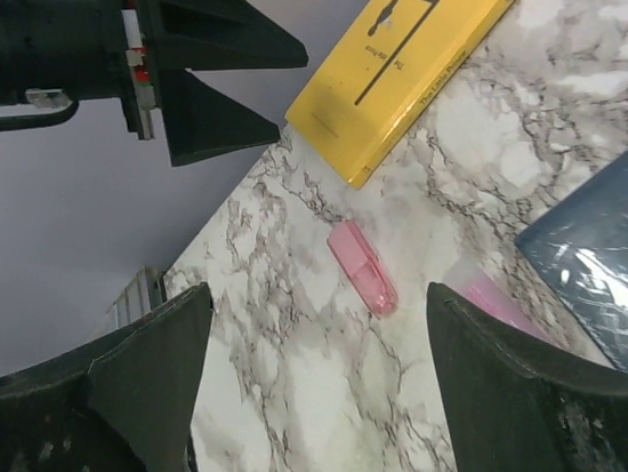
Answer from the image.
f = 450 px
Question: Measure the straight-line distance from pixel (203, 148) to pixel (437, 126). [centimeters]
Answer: 17.3

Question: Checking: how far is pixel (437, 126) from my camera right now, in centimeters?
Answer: 33.3

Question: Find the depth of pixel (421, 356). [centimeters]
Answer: 27.5

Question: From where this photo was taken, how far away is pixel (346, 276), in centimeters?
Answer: 34.4

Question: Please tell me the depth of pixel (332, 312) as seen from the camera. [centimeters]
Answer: 34.0

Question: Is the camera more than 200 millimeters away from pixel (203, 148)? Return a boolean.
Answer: true

